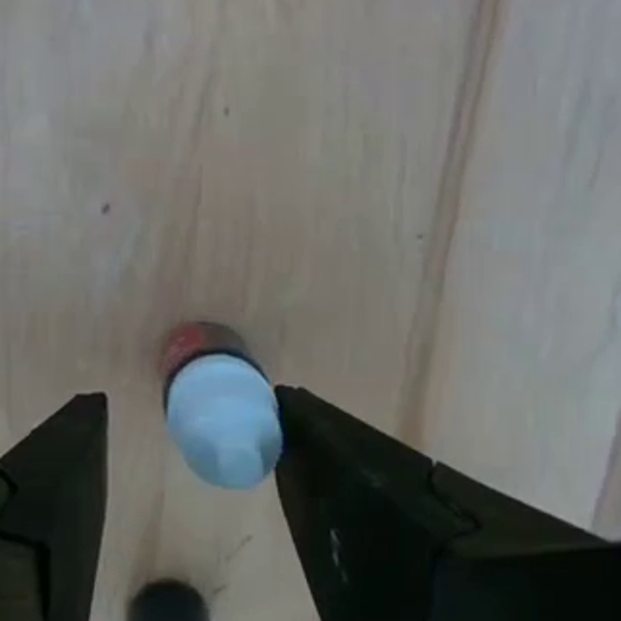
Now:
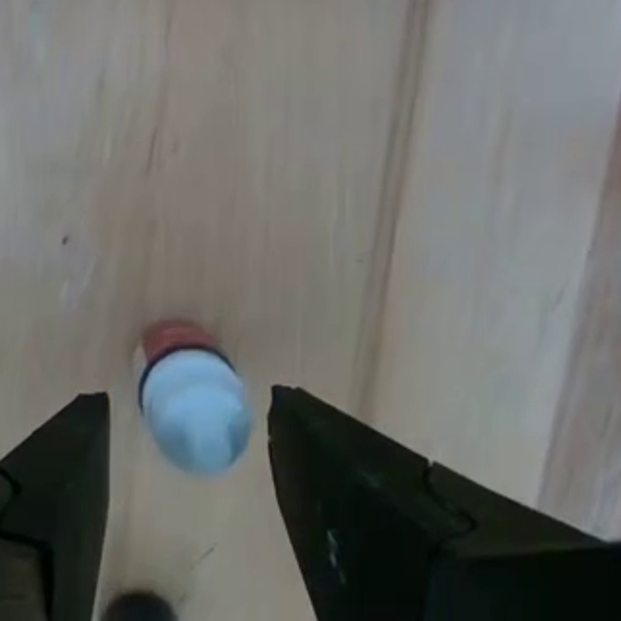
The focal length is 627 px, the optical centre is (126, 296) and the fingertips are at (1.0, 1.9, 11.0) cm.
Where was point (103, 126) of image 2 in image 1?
[150, 85]
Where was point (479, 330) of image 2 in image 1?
[542, 323]
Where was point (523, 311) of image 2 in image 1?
[591, 301]
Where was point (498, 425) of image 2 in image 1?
[558, 423]
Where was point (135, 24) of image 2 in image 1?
out of view
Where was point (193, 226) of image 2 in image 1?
[242, 197]
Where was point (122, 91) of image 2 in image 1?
[172, 48]
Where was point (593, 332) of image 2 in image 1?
out of view
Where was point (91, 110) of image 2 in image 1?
[138, 67]
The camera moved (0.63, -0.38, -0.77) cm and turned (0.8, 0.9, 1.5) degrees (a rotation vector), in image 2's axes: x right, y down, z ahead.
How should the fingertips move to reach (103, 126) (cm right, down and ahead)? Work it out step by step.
Same point in image 1: (150, 85)
Lens distortion: small
Without the rotation = (150, 85) rotated by (-0.8, -0.9, -1.5) degrees = (135, 94)
Shift in x = 135 - 103 = 32 px
Pixels from centre = 135 - 126 = 9 px
Depth = (focal length * move right - pixels from centre * move ahead) / shift = (627 * 0.63 - 9 * (-0.77)) / 32 = (395.01 - (-6.93)) / 32 = 401.94 / 32 = 12.6 cm
Right of the camera = (x - centre x) * depth / focal length = (103 - 126) * 12.6 / 627 = -0.5 cm
Down from the camera = (y - centre y) * depth / focal length = (126 - 296) * 12.6 / 627 = -3.4 cm
From the fingertips = (right, down, depth) - fingertips = (-0.5, -3.4, 12.6) - (1.0, 1.9, 11.0) = (-1.5, -5.3, 1.6) cm
Between the fingers? no
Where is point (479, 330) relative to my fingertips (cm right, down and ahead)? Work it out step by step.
Same point in image 1: (542, 323)
Lens distortion: small
Without the rotation = (542, 323) rotated by (-0.8, -0.9, -1.5) degrees = (529, 321)
Shift in x = 529 - 479 = 50 px
Pixels from centre = 529 - 126 = 403 px
Depth = (focal length * move right - pixels from centre * move ahead) / shift = (627 * 0.63 - 403 * (-0.77)) / 50 = (395.01 - (-310.31)) / 50 = 705.32 / 50 = 14.1 cm
Right of the camera = (x - centre x) * depth / focal length = (479 - 126) * 14.1 / 627 = 7.9 cm
Down from the camera = (y - centre y) * depth / focal length = (330 - 296) * 14.1 / 627 = 0.8 cm
From the fingertips = (right, down, depth) - fingertips = (7.9, 0.8, 14.1) - (1.0, 1.9, 11.0) = (6.9, -1.1, 3.1) cm
Between the fingers? no
